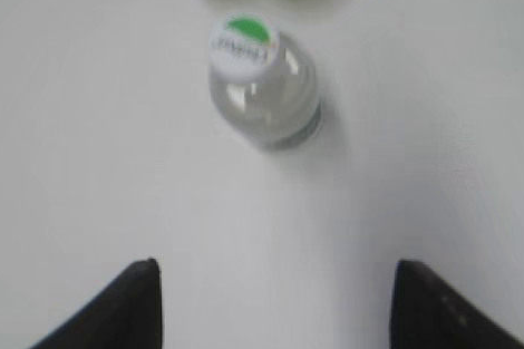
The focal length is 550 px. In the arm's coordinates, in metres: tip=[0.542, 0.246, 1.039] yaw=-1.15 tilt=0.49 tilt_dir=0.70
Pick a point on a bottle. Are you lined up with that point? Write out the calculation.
Bottle: pixel (263, 78)
Spot straight below the gripper: (322, 244)
Error right in the picture ≈ -0.017 m
Error up in the picture ≈ 0.078 m
Picture right, in the arm's axes = (cos(yaw), sin(yaw)) = (cos(-1.15), sin(-1.15)) = (0.408, -0.913)
Picture up, in the arm's axes = (-sin(yaw), cos(yaw)) = (0.913, 0.408)
Move = error right × picture right + error up × picture up = -0.017 × (0.408, -0.913) + 0.078 × (0.913, 0.408) = (0.064, 0.047) m
Goal = tip + move = (0.542, 0.246) + (0.064, 0.047) = (0.606, 0.293) m
Length of the move = √(0.064² + 0.047²) = 0.079 m
Lined up (within 0.02 m)? 0.079 ≥ 0.02, so no
